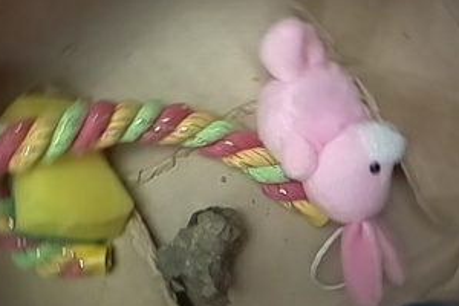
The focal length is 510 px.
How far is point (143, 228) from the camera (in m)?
0.221
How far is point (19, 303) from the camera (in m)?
0.236
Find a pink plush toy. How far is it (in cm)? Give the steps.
Position in the image: (317, 126)
Endpoints: (292, 178), (401, 136)
Apparent size = √((401 - 292)² + (178 - 136)²) = 117 px
Real size ≈ 4.2 cm
Distance = focal length × real size / apparent size = 510 × 4.2 / 117 = 18.3 cm
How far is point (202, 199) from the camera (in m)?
0.226
